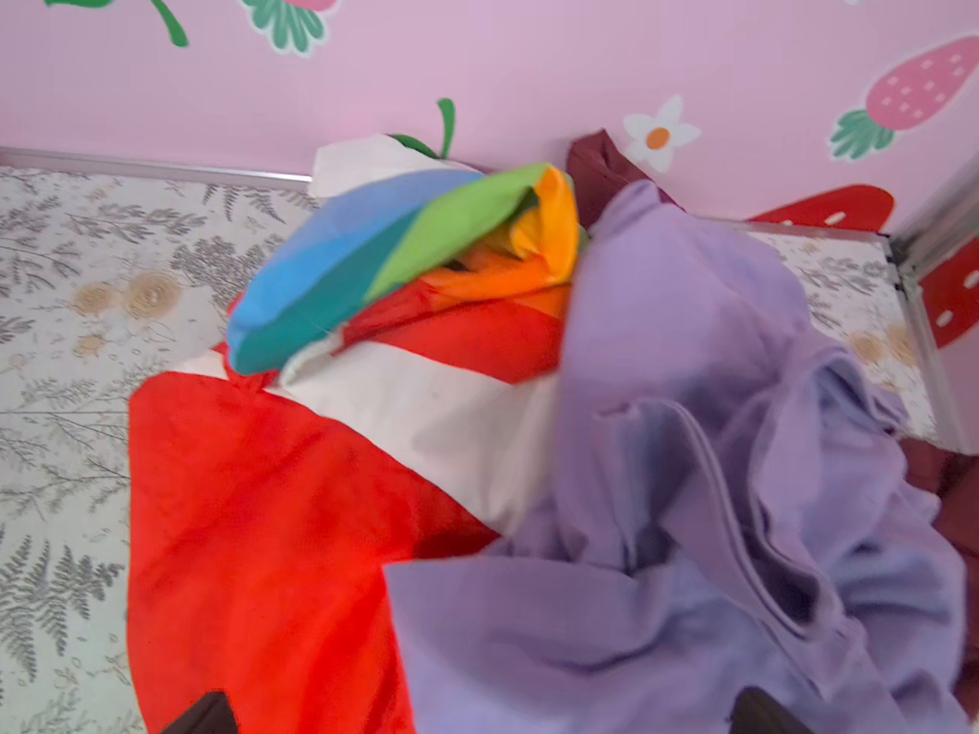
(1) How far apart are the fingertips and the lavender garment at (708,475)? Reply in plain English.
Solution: That's about 9.6 centimeters.
